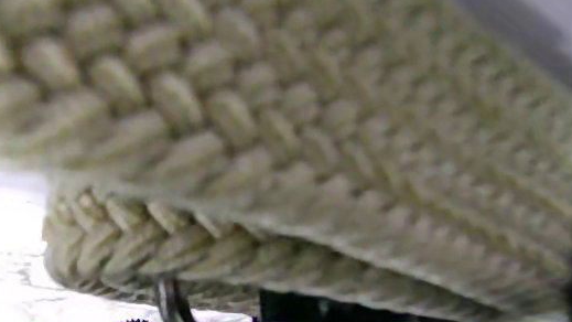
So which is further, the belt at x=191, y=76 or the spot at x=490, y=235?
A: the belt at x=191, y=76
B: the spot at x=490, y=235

B

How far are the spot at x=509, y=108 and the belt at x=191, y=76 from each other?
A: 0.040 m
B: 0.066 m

A

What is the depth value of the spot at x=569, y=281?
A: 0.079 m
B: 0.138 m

A

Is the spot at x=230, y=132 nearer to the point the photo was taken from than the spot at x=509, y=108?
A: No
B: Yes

B

